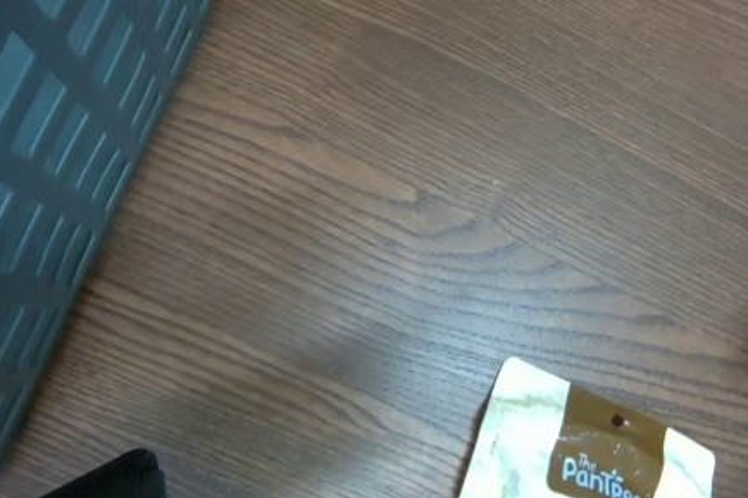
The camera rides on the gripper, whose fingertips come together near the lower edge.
* **the packet target offset from the gripper tips:** right: 8.2 cm, then down: 17.9 cm, then forward: 17.3 cm
